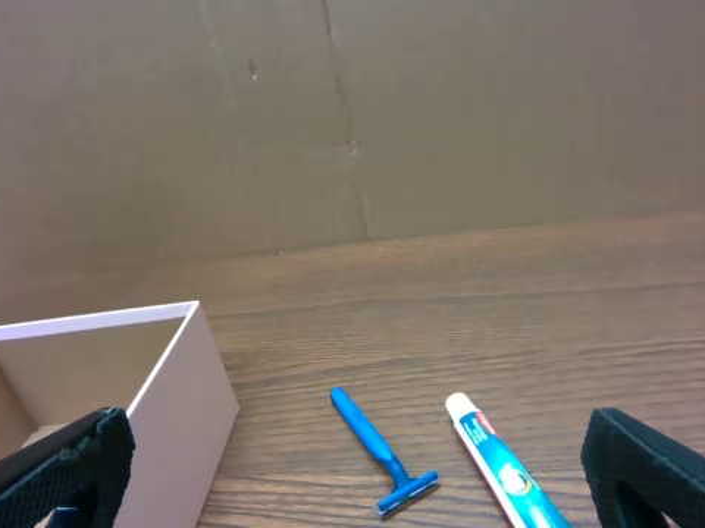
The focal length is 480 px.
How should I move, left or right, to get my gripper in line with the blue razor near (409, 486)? Right.
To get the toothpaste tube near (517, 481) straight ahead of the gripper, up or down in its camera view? Down, toward the toothpaste tube near (517, 481).
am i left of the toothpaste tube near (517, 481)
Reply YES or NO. YES.
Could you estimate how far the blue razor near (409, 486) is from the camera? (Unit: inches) Roughly 11.1 in from the viewpoint.
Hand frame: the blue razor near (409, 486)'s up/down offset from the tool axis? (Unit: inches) Should be 6.6 in down.
